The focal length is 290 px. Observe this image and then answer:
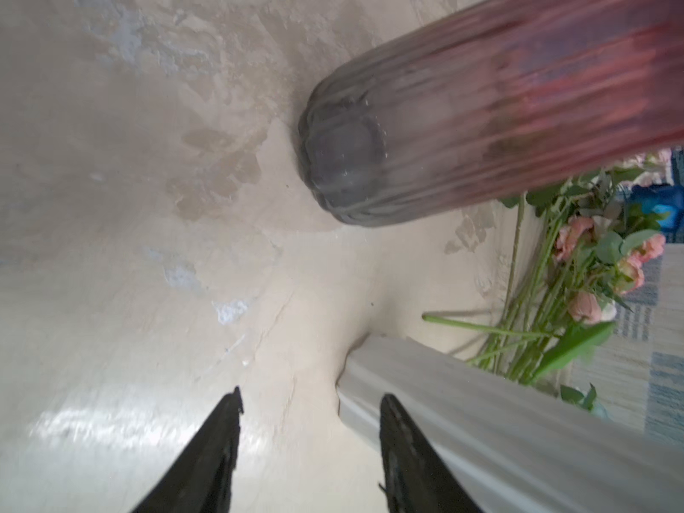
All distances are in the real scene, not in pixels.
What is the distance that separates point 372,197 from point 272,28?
4.91 inches

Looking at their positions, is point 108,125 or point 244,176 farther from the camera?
point 244,176

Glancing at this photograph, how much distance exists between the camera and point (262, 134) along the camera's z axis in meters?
0.180

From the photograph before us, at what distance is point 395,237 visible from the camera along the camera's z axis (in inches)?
10.62

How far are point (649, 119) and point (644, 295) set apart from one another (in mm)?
786

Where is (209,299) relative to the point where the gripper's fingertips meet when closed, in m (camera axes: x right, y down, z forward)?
(-0.068, -0.024, 0.069)

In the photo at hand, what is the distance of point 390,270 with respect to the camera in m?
0.268

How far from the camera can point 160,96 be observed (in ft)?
0.464

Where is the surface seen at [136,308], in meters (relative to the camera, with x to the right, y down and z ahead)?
(-0.108, 0.026, 0.140)

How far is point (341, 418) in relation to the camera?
0.772 feet

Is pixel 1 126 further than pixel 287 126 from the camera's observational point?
No

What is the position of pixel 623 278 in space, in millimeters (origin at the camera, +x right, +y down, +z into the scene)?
(466, 32, 537)

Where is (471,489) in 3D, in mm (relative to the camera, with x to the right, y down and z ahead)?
(63, 108, 153)

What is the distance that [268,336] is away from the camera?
0.191 metres

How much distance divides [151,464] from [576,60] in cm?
25.2

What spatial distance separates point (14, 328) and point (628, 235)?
0.652 metres

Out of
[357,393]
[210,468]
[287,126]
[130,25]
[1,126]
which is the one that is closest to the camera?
[210,468]

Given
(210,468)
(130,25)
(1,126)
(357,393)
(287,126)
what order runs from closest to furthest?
1. (210,468)
2. (1,126)
3. (130,25)
4. (287,126)
5. (357,393)

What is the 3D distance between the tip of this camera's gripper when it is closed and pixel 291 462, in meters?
0.149

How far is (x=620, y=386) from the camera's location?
0.650m

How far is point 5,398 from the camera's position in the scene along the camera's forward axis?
0.111 metres

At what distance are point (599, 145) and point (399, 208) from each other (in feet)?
0.271

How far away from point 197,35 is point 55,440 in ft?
0.679

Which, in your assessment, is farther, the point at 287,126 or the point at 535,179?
the point at 287,126

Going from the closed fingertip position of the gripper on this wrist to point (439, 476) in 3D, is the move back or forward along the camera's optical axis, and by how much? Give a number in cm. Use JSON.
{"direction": "back", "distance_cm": 2.5}

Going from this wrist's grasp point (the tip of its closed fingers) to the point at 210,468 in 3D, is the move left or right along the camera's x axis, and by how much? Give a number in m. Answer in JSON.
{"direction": "left", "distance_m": 0.018}

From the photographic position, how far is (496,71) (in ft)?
0.377
